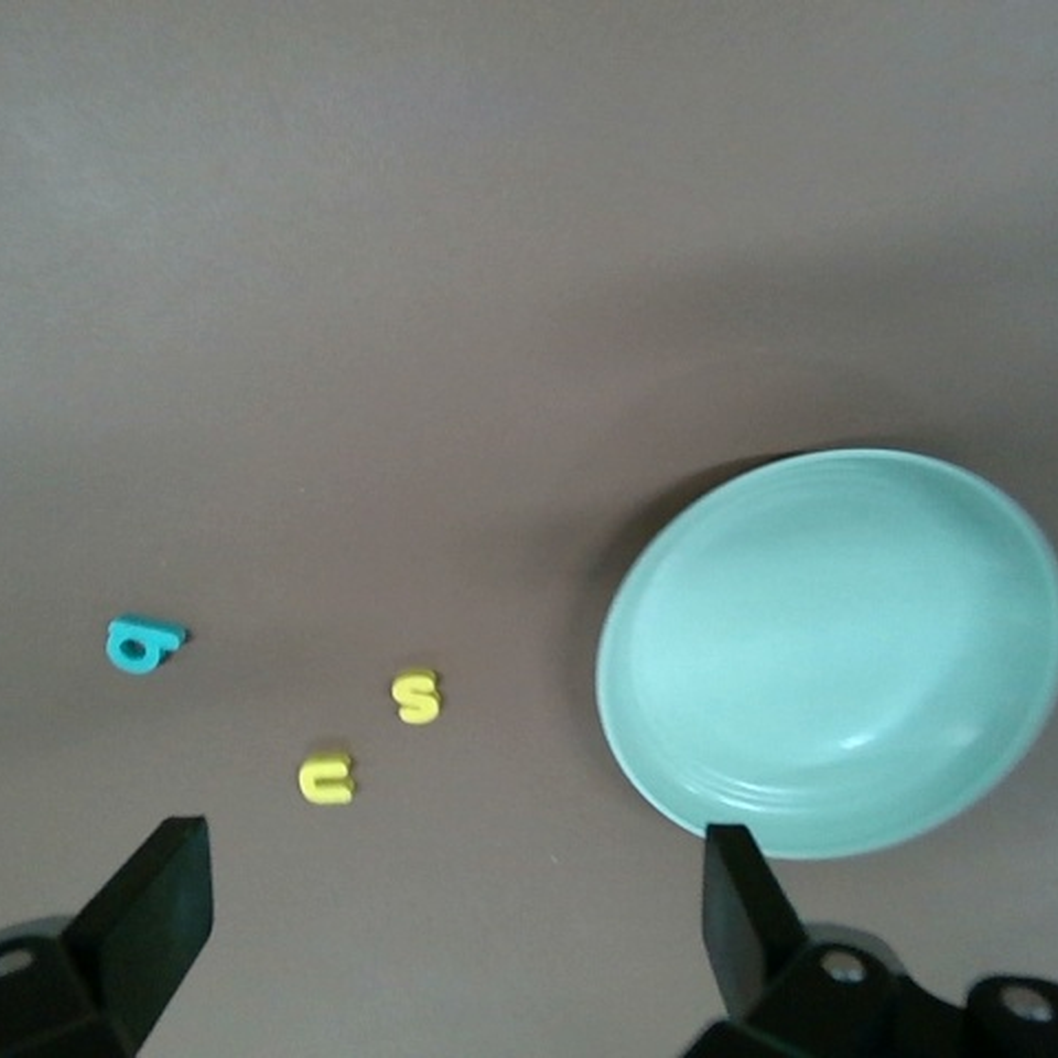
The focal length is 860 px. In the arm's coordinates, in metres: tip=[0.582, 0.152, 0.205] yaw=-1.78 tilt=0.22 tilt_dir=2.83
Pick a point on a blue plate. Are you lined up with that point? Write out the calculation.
Blue plate: pixel (836, 644)
Going straight down, the gripper lands at: (500, 509)
Error right in the picture: about 0.150 m
Error up in the picture: about -0.065 m
Picture right, in the arm's axes = (cos(yaw), sin(yaw)) = (cos(-1.78), sin(-1.78)) = (-0.208, -0.978)
Picture up, in the arm's axes = (-sin(yaw), cos(yaw)) = (0.978, -0.208)
Move = error right * picture right + error up * picture up = 0.150 * (-0.208, -0.978) + (-0.065) * (0.978, -0.208) = (-0.095, -0.133) m
Goal = tip + move = (0.582, 0.152) + (-0.095, -0.133) = (0.487, 0.019) m
Distance to move = sqrt((-0.095)^2 + (-0.133)^2) = 0.163 m
Lined up (within 0.02 m)? 0.163 >= 0.02, so no
